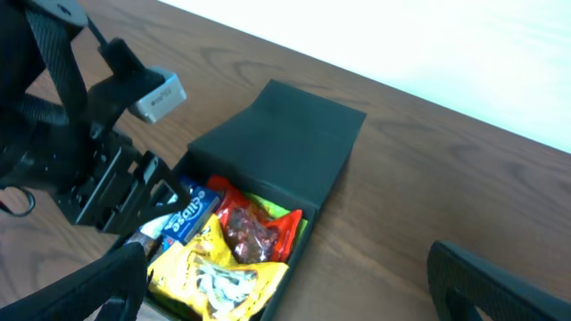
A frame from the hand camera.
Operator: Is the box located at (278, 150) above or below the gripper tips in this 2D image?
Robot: Above.
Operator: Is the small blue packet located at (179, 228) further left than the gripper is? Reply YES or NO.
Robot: YES.
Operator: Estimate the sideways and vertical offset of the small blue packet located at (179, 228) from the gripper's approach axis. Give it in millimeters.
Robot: Left: 127 millimeters / down: 152 millimeters.
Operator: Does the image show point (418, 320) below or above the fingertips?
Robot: Below.
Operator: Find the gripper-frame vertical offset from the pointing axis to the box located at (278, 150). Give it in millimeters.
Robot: Down: 103 millimeters.
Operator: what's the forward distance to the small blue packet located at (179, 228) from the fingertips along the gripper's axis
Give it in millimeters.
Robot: 212 millimeters.
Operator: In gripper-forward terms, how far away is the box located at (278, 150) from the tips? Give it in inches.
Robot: 13.4 inches.
